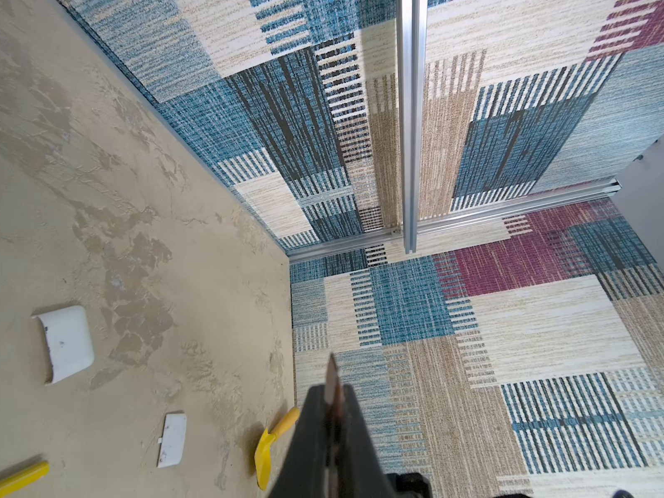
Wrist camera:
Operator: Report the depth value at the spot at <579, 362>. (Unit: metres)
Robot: 0.642
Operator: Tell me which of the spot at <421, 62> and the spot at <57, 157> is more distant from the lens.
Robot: spot at <421, 62>
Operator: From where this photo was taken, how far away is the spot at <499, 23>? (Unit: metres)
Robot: 0.384
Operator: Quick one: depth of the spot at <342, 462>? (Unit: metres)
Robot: 0.069
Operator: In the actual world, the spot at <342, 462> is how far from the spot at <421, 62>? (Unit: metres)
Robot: 0.417
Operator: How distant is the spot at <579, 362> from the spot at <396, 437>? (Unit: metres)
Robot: 0.448
